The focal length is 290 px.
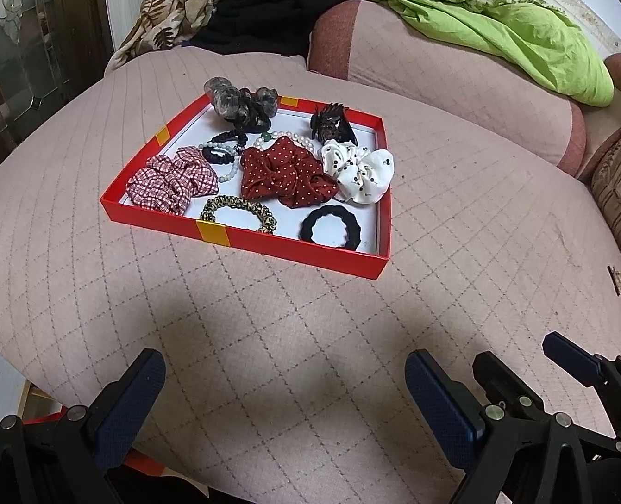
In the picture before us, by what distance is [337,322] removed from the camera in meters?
0.205

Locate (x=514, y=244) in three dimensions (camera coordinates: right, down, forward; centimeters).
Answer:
(26.7, -1.5, 30.3)

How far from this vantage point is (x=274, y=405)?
16.5 centimetres

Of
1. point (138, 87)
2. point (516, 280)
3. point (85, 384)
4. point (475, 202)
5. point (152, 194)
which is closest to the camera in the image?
point (85, 384)

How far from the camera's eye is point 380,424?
16.6 centimetres

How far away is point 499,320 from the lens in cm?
22.9

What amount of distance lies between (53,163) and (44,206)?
11.7 cm

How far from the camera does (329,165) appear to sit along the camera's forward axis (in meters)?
0.274

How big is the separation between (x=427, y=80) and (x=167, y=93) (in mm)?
547

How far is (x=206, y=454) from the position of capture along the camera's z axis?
0.462 ft

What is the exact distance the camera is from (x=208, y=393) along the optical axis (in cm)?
16.3

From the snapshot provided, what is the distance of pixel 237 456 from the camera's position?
0.472 feet

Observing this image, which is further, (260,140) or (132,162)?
(260,140)

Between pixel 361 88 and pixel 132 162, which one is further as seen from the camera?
pixel 361 88

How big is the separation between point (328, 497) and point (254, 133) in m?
0.379

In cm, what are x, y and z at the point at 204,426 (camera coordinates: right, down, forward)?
(-6.7, 11.3, 15.2)

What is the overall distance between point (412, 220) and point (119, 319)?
29.1cm

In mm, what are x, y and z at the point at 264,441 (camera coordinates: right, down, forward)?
(-27, 121, 152)

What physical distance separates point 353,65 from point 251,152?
1.508ft

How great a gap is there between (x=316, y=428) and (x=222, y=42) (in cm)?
79.9

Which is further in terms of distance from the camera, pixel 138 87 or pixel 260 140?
pixel 138 87

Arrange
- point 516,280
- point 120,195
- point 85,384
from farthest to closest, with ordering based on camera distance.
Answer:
point 516,280 > point 120,195 > point 85,384

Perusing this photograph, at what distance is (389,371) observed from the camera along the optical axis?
0.616 ft
